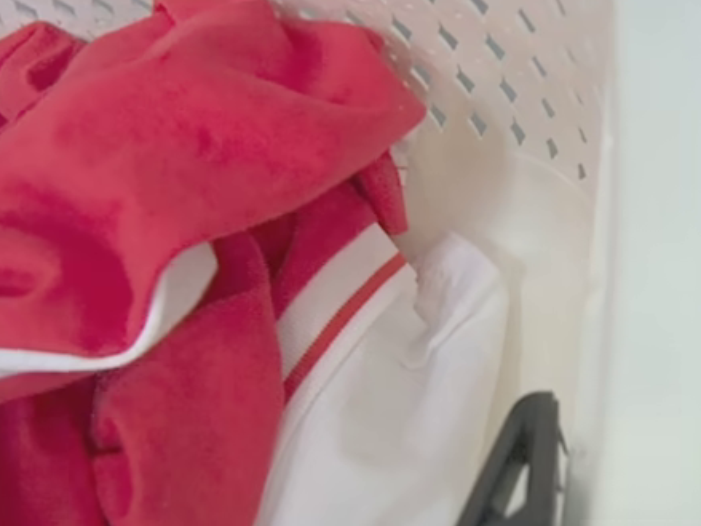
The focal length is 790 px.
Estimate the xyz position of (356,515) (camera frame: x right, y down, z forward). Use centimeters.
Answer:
(0.1, 4.9, 15.7)

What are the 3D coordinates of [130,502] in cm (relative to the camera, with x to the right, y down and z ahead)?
(-3.5, 4.0, 14.4)

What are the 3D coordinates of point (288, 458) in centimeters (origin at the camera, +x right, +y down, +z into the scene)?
(-1.1, 3.7, 15.7)

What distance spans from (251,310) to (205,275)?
13 mm

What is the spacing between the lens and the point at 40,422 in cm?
14.5

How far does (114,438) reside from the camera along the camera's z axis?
14.4 centimetres

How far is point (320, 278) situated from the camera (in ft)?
0.551

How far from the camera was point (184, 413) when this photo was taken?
145 millimetres

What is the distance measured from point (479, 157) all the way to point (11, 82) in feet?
0.352

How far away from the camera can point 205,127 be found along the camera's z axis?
0.471 ft

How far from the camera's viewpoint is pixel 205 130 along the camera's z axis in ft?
0.470

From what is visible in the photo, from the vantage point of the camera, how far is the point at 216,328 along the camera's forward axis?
0.483ft

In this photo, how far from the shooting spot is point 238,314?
0.491 feet

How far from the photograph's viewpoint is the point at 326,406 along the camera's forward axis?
6.29 inches
